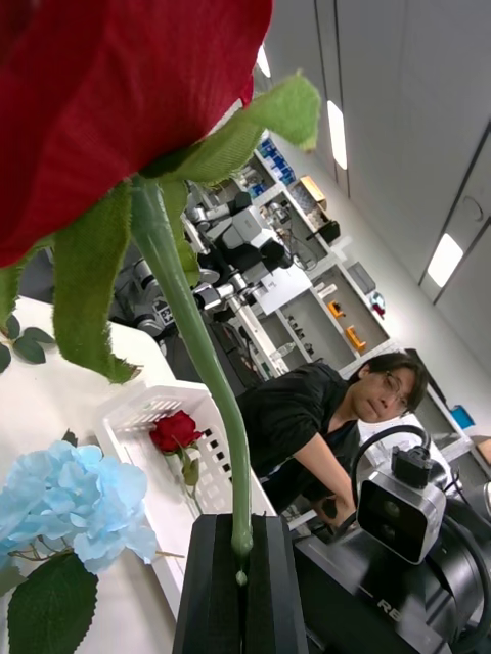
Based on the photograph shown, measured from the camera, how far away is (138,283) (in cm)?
213.1

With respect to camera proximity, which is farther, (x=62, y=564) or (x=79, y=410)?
(x=79, y=410)

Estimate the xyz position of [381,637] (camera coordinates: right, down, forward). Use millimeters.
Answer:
(73, 166, 211)

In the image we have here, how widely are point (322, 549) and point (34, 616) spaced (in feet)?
0.834

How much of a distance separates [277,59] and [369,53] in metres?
2.246

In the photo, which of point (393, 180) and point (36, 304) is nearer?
point (36, 304)

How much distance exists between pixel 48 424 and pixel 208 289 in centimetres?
166.3

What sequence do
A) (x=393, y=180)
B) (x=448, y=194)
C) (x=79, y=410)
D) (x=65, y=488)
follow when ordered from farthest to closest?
(x=393, y=180)
(x=448, y=194)
(x=79, y=410)
(x=65, y=488)

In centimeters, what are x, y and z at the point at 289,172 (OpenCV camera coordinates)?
(74.2, -247.9, 638.2)

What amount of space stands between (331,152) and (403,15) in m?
2.767

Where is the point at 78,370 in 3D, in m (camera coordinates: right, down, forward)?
(-0.266, 0.070, 0.645)

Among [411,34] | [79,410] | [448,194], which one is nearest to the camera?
[79,410]

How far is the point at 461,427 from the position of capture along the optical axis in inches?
193.26

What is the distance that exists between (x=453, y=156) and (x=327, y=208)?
301.4cm

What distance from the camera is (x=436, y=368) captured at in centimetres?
523.4

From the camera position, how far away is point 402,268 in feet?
18.663

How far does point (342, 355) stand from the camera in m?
5.563

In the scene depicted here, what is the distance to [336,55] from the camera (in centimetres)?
394.6

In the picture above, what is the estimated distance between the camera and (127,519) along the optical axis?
338 millimetres

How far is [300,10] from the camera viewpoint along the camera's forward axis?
404.0 cm

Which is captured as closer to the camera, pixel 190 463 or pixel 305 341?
pixel 190 463

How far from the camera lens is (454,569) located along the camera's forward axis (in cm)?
25.2

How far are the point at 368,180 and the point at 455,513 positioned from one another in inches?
211.55
